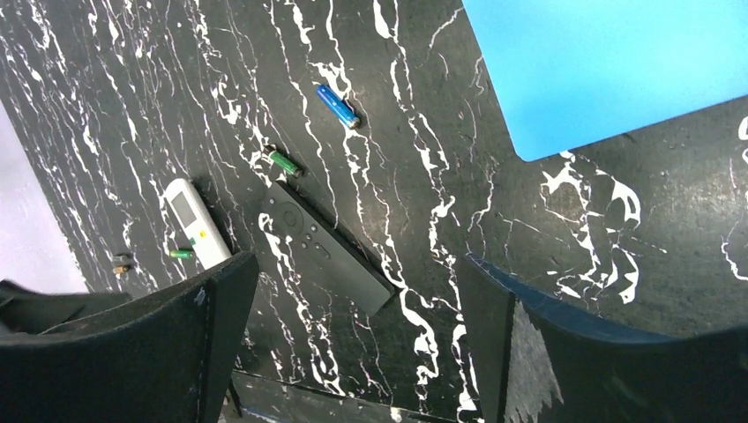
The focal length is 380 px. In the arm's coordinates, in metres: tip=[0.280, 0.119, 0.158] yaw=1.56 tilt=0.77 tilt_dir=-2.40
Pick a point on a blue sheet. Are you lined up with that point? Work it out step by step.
Blue sheet: pixel (606, 66)
Going straight down, the gripper lands at: (475, 181)
Gap right in the image ≈ 0.066 m
Gap up in the image ≈ 0.074 m
Image right, in the arm's axes = (cos(yaw), sin(yaw)) = (cos(1.56), sin(1.56)) = (0.011, 1.000)
Image up, in the arm's axes = (-sin(yaw), cos(yaw)) = (-1.000, 0.011)
Move = gap right * image right + gap up * image up = 0.066 * (0.011, 1.000) + 0.074 * (-1.000, 0.011) = (-0.073, 0.067) m
Goal = tip + move = (0.280, 0.119) + (-0.073, 0.067) = (0.207, 0.186) m
Distance to move = sqrt((-0.073)^2 + 0.067^2) = 0.099 m
Lined up (within 0.02 m)? 0.099 >= 0.02, so no
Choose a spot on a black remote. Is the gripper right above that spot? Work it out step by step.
Black remote: pixel (300, 224)
Going straight down, the gripper lands at: (475, 181)
Gap right in the image ≈ -0.154 m
Gap up in the image ≈ -0.059 m
Image right, in the arm's axes = (cos(yaw), sin(yaw)) = (cos(1.56), sin(1.56)) = (0.011, 1.000)
Image up, in the arm's axes = (-sin(yaw), cos(yaw)) = (-1.000, 0.011)
Move = gap right * image right + gap up * image up = -0.154 * (0.011, 1.000) + (-0.059) * (-1.000, 0.011) = (0.057, -0.155) m
Goal = tip + move = (0.280, 0.119) + (0.057, -0.155) = (0.337, -0.036) m
Distance to move = sqrt(0.057^2 + (-0.155)^2) = 0.165 m
Lined up (within 0.02 m)? 0.165 >= 0.02, so no
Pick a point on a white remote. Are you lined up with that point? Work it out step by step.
White remote: pixel (188, 206)
Going straight down, the gripper lands at: (475, 181)
Gap right in the image ≈ -0.313 m
Gap up in the image ≈ -0.066 m
Image right, in the arm's axes = (cos(yaw), sin(yaw)) = (cos(1.56), sin(1.56)) = (0.011, 1.000)
Image up, in the arm's axes = (-sin(yaw), cos(yaw)) = (-1.000, 0.011)
Move = gap right * image right + gap up * image up = -0.313 * (0.011, 1.000) + (-0.066) * (-1.000, 0.011) = (0.063, -0.314) m
Goal = tip + move = (0.280, 0.119) + (0.063, -0.314) = (0.343, -0.195) m
Distance to move = sqrt(0.063^2 + (-0.314)^2) = 0.320 m
Lined up (within 0.02 m)? 0.320 >= 0.02, so no
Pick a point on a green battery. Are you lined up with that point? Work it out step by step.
Green battery: pixel (279, 159)
Going straight down, the gripper lands at: (475, 181)
Gap right in the image ≈ -0.177 m
Gap up in the image ≈ -0.001 m
Image right, in the arm's axes = (cos(yaw), sin(yaw)) = (cos(1.56), sin(1.56)) = (0.011, 1.000)
Image up, in the arm's axes = (-sin(yaw), cos(yaw)) = (-1.000, 0.011)
Move = gap right * image right + gap up * image up = -0.177 * (0.011, 1.000) + (-0.001) * (-1.000, 0.011) = (-0.001, -0.177) m
Goal = tip + move = (0.280, 0.119) + (-0.001, -0.177) = (0.279, -0.058) m
Distance to move = sqrt((-0.001)^2 + (-0.177)^2) = 0.177 m
Lined up (within 0.02 m)? 0.177 >= 0.02, so no
